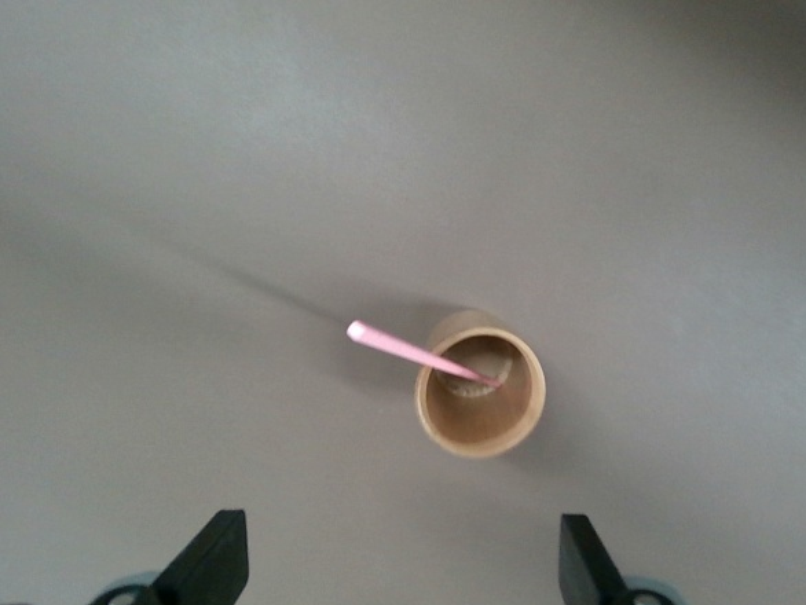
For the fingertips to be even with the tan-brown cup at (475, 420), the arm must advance 224 mm.
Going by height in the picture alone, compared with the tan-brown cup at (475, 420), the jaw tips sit lower.
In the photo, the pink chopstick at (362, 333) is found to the left of the gripper.
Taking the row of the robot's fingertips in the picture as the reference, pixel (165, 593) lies below it.
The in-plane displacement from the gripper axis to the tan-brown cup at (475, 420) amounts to 36 mm right and 31 mm down.
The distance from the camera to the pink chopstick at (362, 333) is 245 mm.
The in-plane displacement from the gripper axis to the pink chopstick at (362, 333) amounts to 26 mm left and 49 mm up.
